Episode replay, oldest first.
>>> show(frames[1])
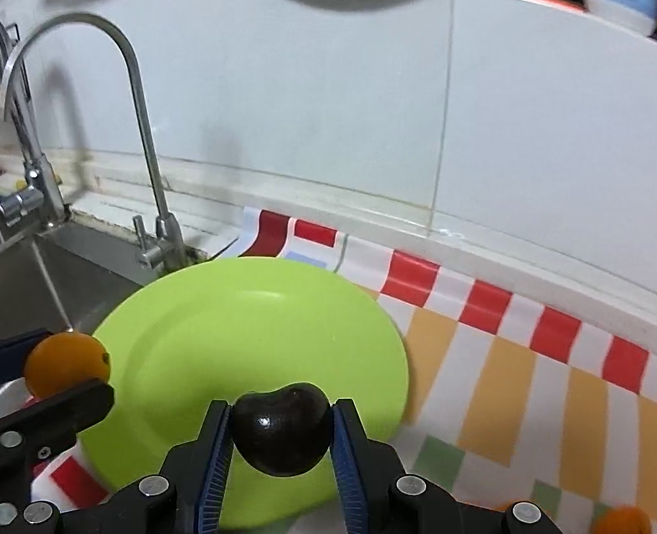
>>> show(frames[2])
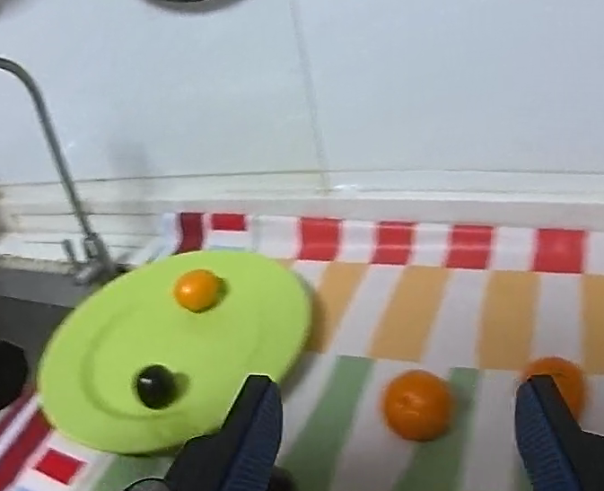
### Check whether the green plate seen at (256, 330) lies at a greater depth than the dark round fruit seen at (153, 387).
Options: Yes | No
Yes

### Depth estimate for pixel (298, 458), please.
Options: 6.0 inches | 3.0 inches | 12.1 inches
12.1 inches

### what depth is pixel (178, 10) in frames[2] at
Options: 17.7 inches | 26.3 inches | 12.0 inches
17.7 inches

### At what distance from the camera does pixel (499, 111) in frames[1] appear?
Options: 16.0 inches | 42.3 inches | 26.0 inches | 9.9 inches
9.9 inches

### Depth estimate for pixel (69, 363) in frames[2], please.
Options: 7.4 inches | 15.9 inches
15.9 inches

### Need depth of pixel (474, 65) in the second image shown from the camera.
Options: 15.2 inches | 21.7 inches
15.2 inches

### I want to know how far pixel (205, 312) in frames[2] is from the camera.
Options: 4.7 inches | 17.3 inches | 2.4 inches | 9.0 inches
17.3 inches

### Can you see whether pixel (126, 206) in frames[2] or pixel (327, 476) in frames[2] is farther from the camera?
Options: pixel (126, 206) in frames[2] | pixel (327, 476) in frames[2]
pixel (126, 206) in frames[2]

